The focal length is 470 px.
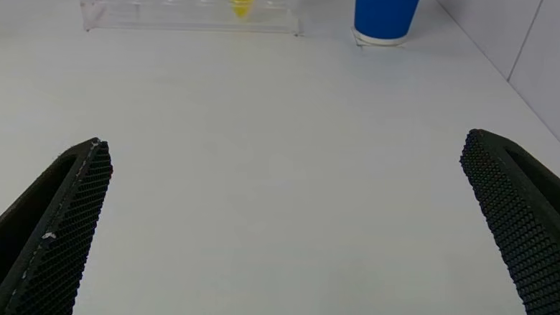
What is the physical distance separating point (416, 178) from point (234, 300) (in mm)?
163

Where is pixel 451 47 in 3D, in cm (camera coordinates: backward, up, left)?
(-51.9, 11.8, -18.5)

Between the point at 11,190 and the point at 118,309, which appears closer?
the point at 118,309

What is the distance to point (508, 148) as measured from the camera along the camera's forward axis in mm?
113

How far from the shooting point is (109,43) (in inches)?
18.81

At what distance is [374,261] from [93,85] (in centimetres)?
28.9

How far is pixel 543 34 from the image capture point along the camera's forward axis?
412 millimetres

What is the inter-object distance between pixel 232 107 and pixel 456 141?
18.3cm

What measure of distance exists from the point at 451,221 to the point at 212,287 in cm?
15.8

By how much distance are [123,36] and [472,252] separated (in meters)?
0.397

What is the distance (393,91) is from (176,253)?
10.31 inches

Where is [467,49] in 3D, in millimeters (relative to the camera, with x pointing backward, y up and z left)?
(-518, 116, -201)

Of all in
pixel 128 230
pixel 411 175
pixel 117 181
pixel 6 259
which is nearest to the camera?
pixel 6 259

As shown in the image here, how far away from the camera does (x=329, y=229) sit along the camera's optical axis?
0.291 meters

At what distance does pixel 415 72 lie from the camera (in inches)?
18.40

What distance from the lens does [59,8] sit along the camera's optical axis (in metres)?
0.544

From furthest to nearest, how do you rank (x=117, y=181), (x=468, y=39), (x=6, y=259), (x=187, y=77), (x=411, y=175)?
(x=468, y=39) > (x=187, y=77) > (x=411, y=175) > (x=117, y=181) > (x=6, y=259)

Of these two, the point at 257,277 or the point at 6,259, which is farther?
the point at 257,277

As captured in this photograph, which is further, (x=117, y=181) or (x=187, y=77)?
(x=187, y=77)

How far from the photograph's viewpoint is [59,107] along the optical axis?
37.8cm

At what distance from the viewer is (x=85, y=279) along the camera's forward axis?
24.5 centimetres

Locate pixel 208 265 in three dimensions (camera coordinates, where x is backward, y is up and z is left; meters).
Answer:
(-0.261, -0.061, 0.041)

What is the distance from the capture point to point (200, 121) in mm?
374
